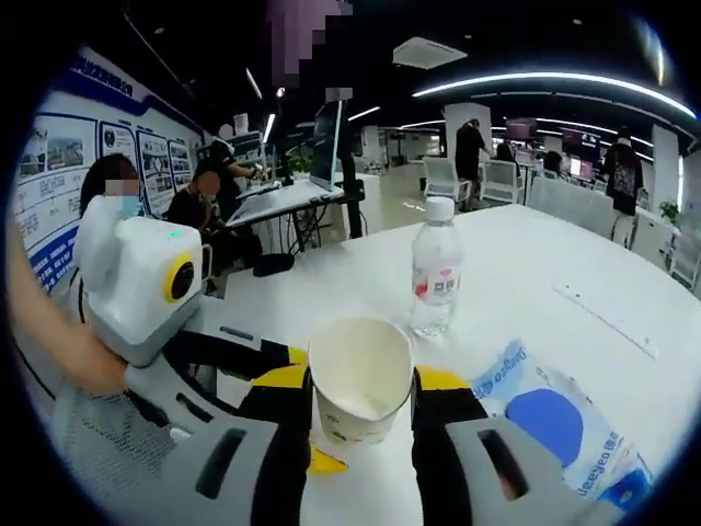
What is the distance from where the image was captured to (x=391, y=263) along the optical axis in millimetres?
487

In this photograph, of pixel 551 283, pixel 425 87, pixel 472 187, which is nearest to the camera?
pixel 551 283

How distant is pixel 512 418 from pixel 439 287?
16.5cm

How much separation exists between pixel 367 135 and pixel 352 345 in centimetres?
564.2

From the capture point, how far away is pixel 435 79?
3306 mm

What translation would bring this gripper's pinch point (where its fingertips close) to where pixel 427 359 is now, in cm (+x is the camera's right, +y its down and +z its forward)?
(6.9, 5.8, 12.7)

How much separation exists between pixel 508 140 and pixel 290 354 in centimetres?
381.2

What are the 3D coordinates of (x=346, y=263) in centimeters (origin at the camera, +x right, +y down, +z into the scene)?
(-3.2, -0.7, 50.7)

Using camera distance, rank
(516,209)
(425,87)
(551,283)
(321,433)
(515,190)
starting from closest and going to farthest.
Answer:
1. (321,433)
2. (551,283)
3. (516,209)
4. (515,190)
5. (425,87)

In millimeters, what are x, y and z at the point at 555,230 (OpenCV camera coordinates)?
(673, -124, 580)

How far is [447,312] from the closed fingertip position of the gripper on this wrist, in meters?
0.17

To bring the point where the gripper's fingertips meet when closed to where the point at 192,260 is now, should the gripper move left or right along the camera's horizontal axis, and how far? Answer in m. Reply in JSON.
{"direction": "left", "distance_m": 0.106}

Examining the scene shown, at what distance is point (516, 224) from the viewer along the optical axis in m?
0.65

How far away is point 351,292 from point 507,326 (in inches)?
10.47

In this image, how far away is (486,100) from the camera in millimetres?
3802

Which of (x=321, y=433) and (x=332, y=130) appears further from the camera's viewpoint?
(x=332, y=130)

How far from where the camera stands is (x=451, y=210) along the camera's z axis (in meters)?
0.22

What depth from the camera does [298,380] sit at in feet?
0.28

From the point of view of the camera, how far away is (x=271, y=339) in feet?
1.02

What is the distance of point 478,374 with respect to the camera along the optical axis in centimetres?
22.2

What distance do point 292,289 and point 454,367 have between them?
31.6cm

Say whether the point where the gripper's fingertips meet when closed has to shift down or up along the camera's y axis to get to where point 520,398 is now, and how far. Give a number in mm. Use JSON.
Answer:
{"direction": "down", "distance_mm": 81}

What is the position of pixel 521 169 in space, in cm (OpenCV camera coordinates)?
(227.0, -137.6, 246.6)

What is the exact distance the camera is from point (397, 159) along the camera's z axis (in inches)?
197.86

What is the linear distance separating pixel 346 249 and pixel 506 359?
17.47 inches

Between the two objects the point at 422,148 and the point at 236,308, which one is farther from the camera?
the point at 422,148

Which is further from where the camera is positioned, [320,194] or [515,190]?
[515,190]
